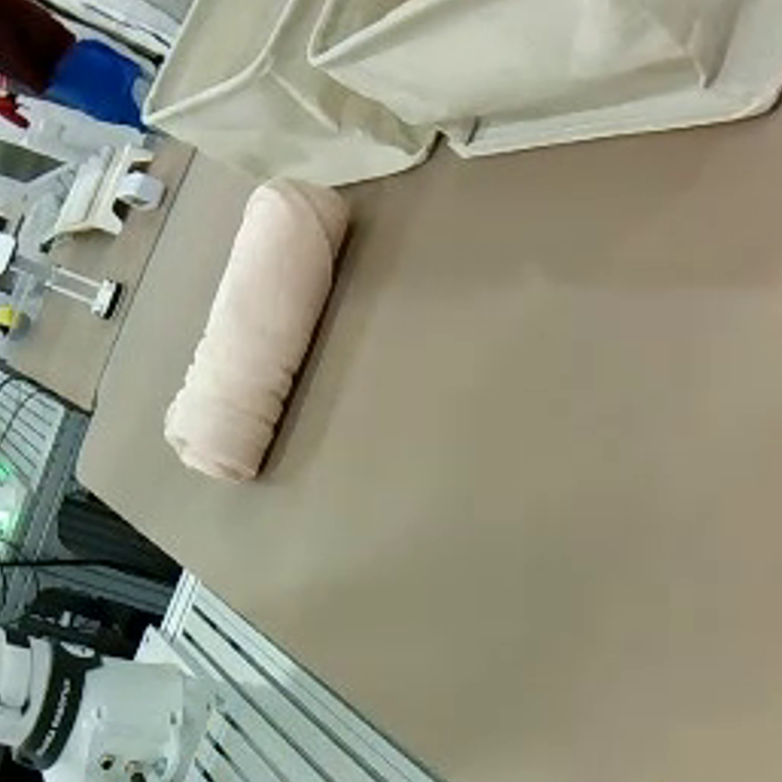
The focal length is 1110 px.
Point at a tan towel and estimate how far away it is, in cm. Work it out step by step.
Location: (223, 415)
Endpoints: (202, 473), (311, 185)
Size in pixels = √((311 − 202)² + (473 − 185)²) = 308 px
Physical size ≈ 21.5 cm
Distance from the camera = focal length × physical size ÷ size in pixels = 1110 × 21.5 ÷ 308 = 77.5 cm
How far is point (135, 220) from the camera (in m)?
2.03
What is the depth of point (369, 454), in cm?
65.2
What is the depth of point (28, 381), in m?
2.40
